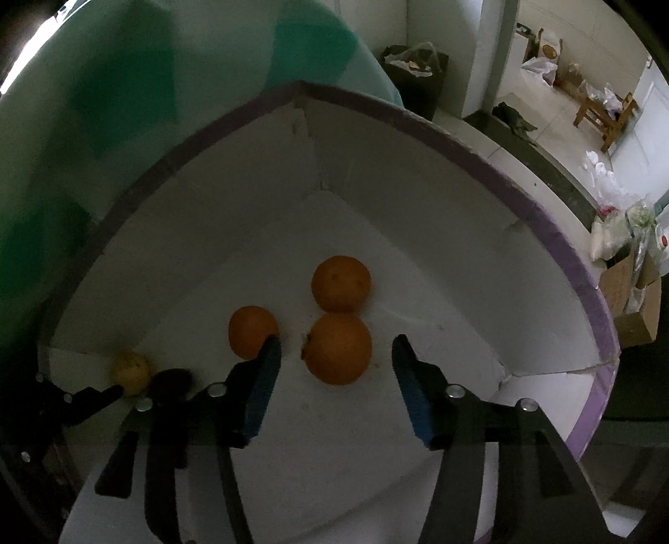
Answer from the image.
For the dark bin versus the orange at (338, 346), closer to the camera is the orange.
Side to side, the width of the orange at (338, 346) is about 1.7 inches.
